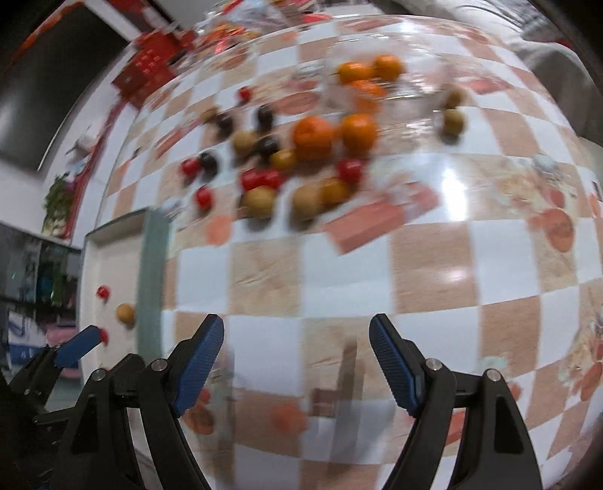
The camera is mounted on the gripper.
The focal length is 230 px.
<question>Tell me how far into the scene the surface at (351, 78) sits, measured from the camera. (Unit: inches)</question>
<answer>Depth: 6.5 in.</answer>
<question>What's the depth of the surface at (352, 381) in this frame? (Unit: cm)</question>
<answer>The camera is 14.3 cm from the surface at (352, 381).</answer>
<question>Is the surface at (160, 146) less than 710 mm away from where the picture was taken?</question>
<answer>yes</answer>
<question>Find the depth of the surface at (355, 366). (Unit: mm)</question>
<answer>Roughly 145 mm.</answer>
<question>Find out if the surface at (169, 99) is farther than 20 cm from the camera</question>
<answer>yes</answer>
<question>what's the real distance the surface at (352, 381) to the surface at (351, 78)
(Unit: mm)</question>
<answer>Estimated: 258 mm.</answer>
